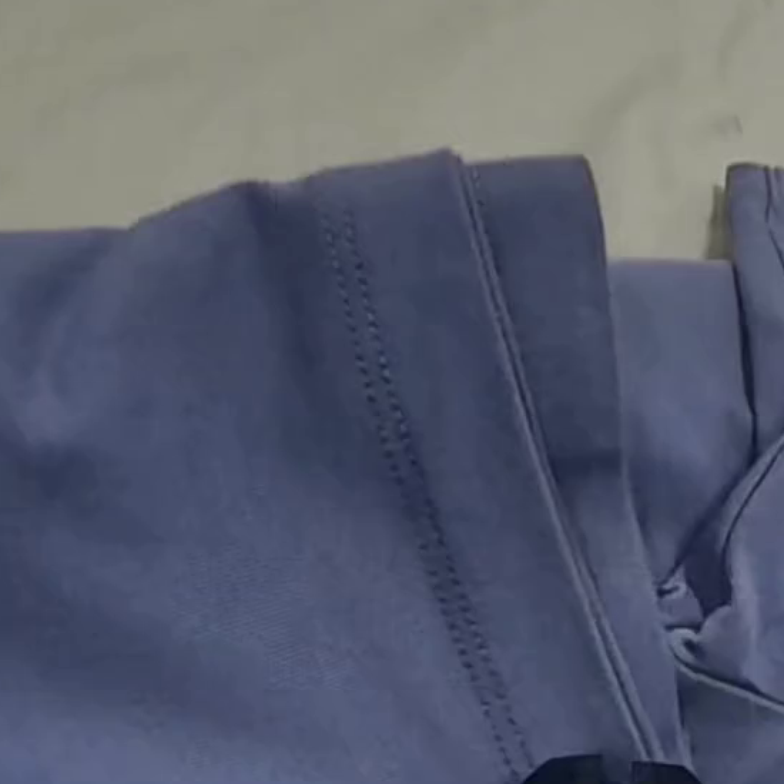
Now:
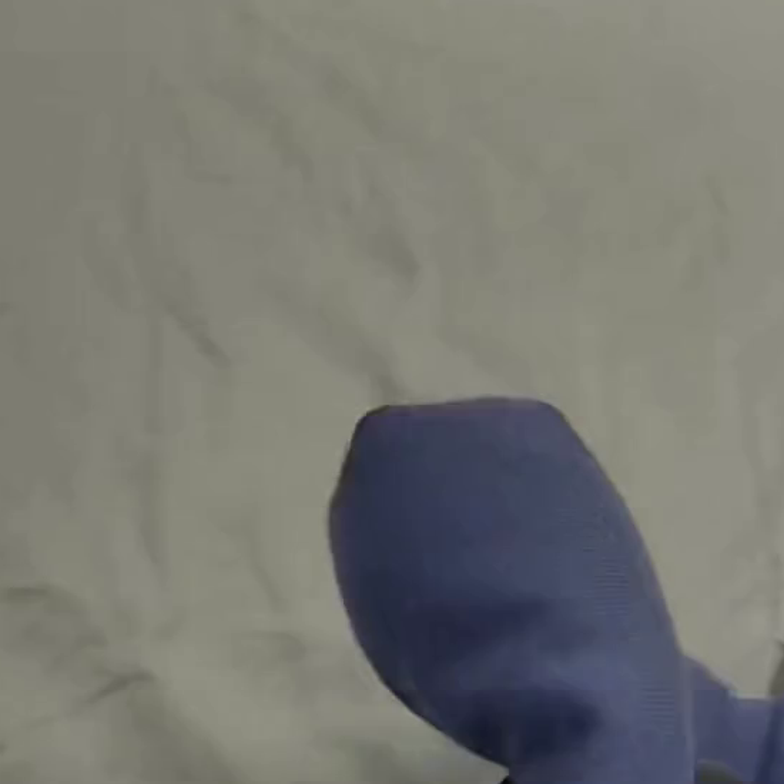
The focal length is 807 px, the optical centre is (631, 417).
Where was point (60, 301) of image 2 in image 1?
out of view
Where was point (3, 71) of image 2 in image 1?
out of view
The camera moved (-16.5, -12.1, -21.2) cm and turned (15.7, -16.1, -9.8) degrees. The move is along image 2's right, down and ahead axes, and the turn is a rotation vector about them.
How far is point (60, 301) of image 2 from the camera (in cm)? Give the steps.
In image 1: out of view, so can't triangulate
Depth by eye ≈ 26.4 cm
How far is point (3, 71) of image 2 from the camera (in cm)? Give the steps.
In image 1: out of view, so can't triangulate
Depth by eye ≈ 30.3 cm
